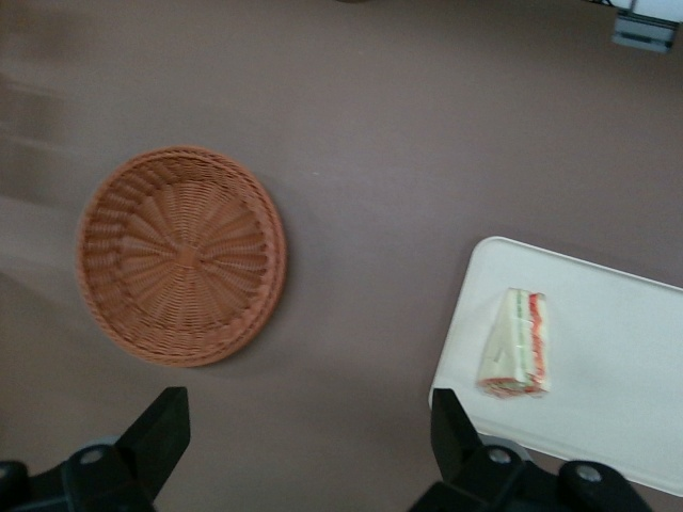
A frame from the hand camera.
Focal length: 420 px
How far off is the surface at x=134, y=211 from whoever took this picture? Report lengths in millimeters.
Approximately 593 mm
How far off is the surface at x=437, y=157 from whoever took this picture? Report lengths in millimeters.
Approximately 572 mm
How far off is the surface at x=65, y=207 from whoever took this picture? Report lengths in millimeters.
Approximately 615 mm
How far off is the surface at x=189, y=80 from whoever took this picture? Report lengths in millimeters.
Approximately 601 mm
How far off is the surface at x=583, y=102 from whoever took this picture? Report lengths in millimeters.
Approximately 556 mm
